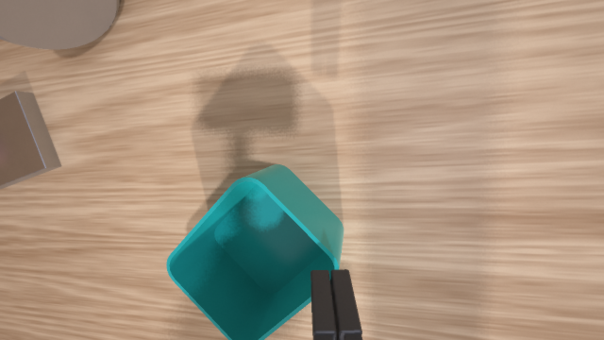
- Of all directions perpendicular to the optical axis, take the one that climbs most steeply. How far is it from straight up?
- 75 degrees.
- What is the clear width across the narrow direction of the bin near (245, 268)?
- 7.5 cm.
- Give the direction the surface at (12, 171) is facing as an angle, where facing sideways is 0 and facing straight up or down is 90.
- 90 degrees.
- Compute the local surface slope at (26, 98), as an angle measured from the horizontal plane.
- 90 degrees.
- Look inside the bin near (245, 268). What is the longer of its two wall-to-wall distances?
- 8.9 cm.
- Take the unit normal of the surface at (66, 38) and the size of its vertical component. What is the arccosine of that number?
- 90 degrees.
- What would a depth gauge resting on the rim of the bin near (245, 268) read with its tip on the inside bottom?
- 5.2 cm.
